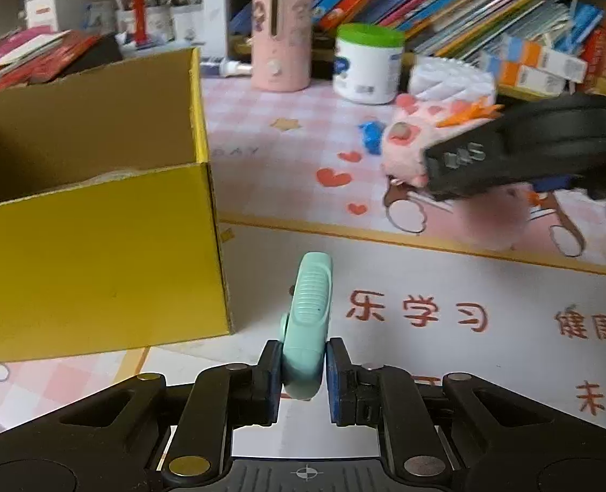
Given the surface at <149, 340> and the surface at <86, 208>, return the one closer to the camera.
surface at <86, 208>
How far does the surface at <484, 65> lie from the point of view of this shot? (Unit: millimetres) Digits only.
552
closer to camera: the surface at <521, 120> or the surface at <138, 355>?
surface at <521, 120>
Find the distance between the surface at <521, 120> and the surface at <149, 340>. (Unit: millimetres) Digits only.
216
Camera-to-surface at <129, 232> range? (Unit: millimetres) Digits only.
166
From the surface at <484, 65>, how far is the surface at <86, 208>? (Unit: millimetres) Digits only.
619
